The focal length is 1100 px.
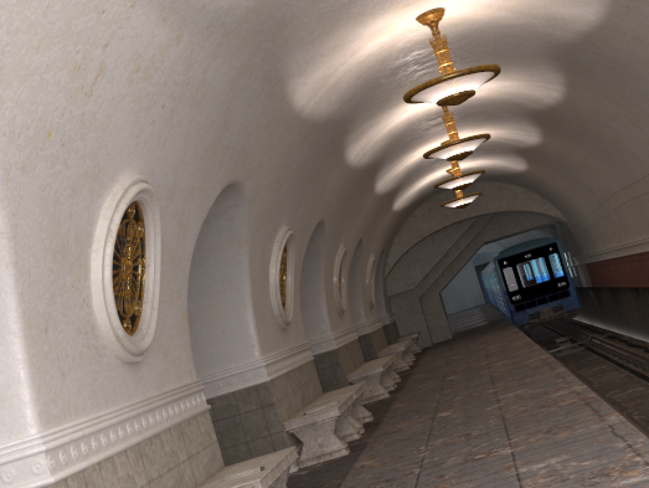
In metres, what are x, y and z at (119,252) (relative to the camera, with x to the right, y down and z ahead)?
(-1.32, 0.05, 7.22)

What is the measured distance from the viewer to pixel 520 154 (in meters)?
23.0

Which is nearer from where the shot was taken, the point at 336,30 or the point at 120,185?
the point at 120,185

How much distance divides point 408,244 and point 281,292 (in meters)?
17.0

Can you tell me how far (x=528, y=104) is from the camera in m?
16.9

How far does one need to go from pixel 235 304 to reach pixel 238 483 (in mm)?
4369

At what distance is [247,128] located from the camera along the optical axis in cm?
977

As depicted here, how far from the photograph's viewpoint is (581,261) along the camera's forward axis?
102 feet

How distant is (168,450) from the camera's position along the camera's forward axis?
7.61m

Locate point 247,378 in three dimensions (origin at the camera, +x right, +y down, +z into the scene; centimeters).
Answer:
(-80, 140, 1162)

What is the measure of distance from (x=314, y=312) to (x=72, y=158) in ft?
37.9

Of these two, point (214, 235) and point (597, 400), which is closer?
point (597, 400)

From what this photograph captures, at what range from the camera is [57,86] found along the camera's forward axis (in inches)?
226

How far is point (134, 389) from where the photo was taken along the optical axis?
7305 mm

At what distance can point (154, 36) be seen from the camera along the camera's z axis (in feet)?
21.9

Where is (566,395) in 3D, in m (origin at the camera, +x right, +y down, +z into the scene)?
(2.40, 1.50, 10.82)

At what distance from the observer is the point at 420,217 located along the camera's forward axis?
2999 centimetres

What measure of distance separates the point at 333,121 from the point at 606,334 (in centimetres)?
1762

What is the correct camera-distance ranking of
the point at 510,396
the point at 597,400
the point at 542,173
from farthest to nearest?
the point at 542,173
the point at 510,396
the point at 597,400

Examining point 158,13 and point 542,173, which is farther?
point 542,173

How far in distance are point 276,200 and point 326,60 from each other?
7.48 ft

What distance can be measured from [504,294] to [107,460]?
28168 mm

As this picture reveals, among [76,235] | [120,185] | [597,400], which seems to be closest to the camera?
[76,235]
